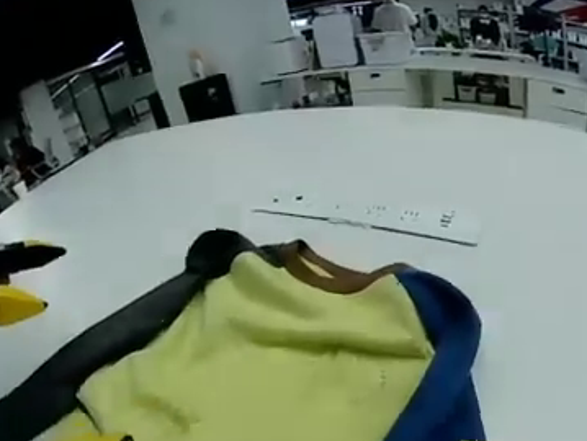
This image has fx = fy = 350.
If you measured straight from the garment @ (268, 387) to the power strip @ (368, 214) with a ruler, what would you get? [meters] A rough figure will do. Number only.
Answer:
0.25
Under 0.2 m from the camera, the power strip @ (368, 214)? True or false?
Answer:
false
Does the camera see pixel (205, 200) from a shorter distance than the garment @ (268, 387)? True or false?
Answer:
false
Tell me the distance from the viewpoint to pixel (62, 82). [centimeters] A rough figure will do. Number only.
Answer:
458
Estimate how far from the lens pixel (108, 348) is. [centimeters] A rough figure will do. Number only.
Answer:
27
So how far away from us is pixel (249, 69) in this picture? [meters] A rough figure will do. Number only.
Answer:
2.61
